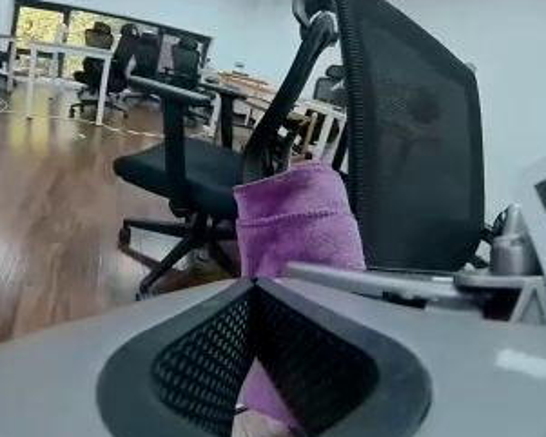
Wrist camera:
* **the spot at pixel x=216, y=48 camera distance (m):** 4.1
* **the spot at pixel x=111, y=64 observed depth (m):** 2.4
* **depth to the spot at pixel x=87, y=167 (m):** 1.6
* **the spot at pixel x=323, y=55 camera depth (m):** 3.0
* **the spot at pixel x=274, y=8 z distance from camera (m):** 3.7
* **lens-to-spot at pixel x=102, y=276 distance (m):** 0.9
